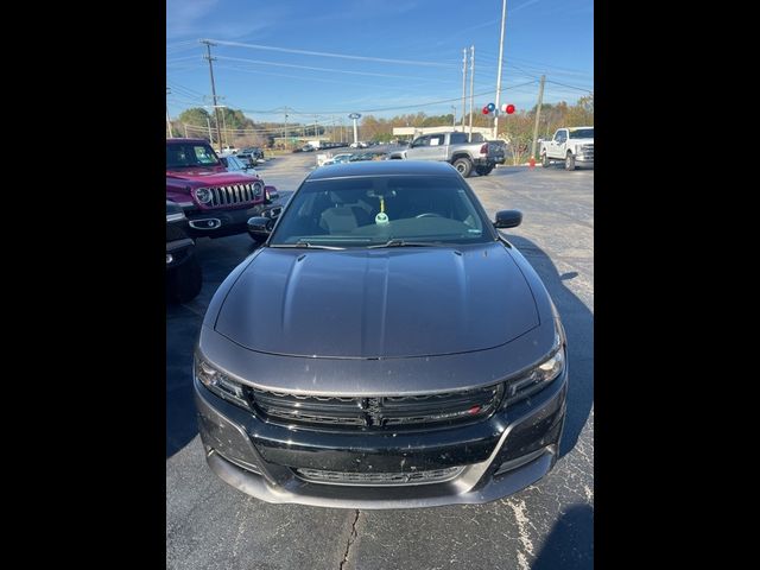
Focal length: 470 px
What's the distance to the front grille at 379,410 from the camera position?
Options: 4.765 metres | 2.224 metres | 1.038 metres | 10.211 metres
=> 2.224 metres
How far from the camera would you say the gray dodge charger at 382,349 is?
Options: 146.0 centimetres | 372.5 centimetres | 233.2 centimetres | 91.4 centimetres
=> 233.2 centimetres
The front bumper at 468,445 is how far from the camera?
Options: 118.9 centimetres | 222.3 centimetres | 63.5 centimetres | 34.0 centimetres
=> 222.3 centimetres
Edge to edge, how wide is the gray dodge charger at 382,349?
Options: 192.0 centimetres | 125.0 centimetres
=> 192.0 centimetres
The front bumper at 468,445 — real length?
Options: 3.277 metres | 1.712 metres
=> 1.712 metres
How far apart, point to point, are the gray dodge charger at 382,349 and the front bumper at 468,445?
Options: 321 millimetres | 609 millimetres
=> 609 millimetres
